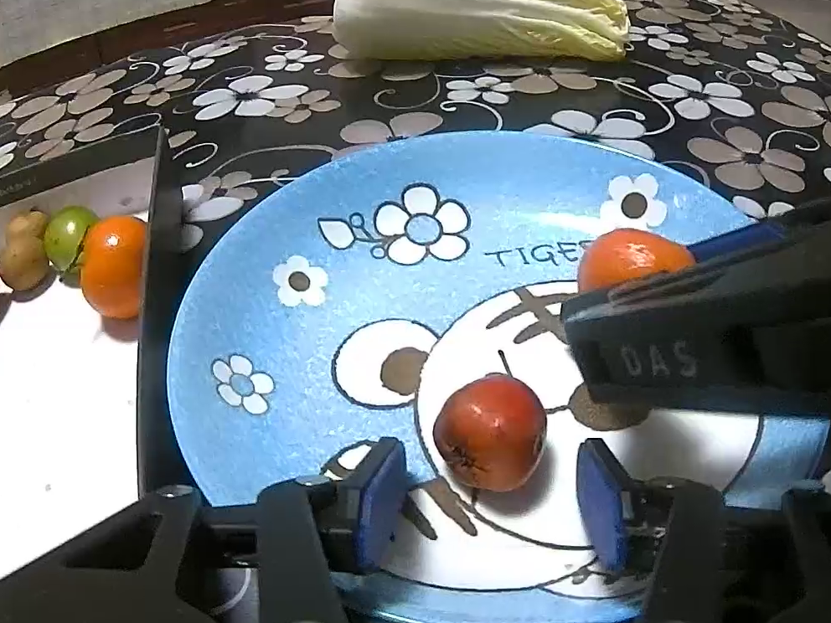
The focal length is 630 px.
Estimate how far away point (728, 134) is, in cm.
35.0
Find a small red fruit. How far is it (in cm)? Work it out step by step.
Pixel: (491, 425)
Opposite edges: (460, 388), (528, 478)
Span in the image = √((528 - 460)² + (478 - 388)²) = 113 px
Real span ≈ 2.9 cm
Depth = focal length · real span / span in the image = 630 · 2.9 / 113 = 16.2 cm
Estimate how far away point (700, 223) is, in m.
0.23
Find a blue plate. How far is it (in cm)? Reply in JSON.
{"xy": [416, 267], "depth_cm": 24.3}
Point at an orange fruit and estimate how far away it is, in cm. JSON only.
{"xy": [114, 244], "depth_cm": 20.1}
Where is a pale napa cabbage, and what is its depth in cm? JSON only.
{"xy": [407, 2], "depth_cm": 36.5}
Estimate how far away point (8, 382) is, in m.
0.19
